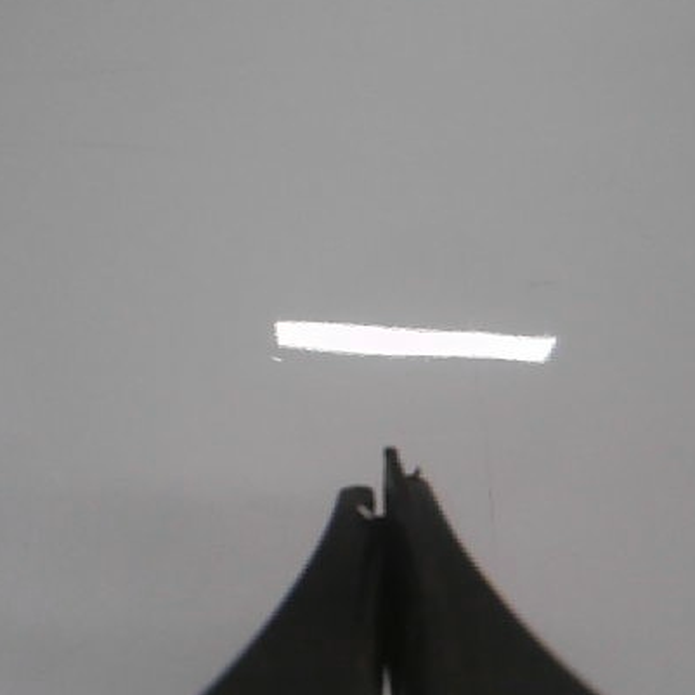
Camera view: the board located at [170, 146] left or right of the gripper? left
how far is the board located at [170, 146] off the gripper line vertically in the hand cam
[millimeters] 8 millimeters up
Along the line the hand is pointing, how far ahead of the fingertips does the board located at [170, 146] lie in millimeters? 280 millimeters
